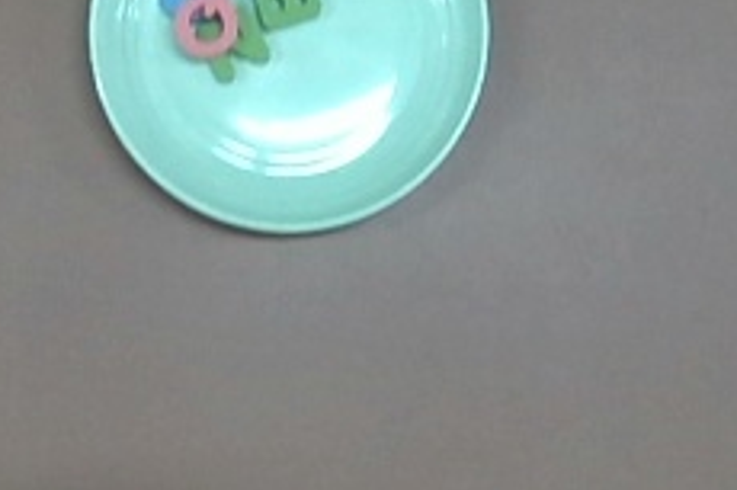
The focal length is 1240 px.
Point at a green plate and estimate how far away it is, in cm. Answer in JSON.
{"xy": [306, 139], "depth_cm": 63.3}
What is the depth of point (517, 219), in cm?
63.8
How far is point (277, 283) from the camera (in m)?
0.638
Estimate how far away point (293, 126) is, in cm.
63.3
